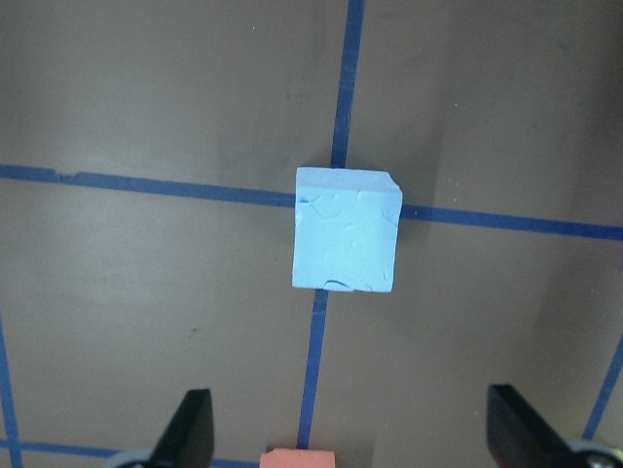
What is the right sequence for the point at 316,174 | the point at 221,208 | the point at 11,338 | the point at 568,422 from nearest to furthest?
the point at 316,174
the point at 221,208
the point at 11,338
the point at 568,422

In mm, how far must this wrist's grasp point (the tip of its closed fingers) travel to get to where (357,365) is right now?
201

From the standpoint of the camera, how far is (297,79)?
284 millimetres

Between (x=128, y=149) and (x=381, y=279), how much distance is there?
184mm

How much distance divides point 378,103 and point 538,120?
0.104m

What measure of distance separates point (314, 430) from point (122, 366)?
16.4 cm

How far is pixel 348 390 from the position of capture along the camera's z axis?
362 millimetres

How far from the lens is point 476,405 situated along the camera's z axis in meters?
0.366

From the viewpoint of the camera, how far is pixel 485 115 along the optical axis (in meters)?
0.291

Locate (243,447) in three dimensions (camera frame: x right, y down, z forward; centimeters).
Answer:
(-5.9, 18.0, 38.2)

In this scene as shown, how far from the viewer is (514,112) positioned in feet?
0.951

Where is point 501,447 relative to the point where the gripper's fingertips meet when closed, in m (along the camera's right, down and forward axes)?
(0.044, 0.005, -0.027)

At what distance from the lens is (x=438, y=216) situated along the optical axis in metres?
0.314

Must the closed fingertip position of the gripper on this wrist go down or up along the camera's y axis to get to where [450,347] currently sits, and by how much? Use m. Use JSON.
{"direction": "down", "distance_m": 0.030}

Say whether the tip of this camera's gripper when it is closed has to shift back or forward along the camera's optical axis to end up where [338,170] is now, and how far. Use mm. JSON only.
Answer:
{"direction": "forward", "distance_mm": 136}

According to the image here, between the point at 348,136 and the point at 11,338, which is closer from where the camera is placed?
the point at 348,136

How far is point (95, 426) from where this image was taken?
0.376 metres

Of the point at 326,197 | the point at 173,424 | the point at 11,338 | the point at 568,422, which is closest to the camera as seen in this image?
the point at 173,424

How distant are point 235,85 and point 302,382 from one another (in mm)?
228

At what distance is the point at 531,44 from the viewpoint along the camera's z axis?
27.7cm

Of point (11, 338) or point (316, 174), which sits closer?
point (316, 174)

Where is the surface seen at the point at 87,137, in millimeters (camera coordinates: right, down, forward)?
(-149, -63, 297)

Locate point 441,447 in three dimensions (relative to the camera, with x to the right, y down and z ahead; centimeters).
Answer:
(10.8, 17.9, 38.1)

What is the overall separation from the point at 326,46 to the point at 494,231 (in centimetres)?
16.9

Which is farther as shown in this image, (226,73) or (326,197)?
(226,73)

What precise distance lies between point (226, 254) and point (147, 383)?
131 millimetres

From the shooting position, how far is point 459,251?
32.2cm
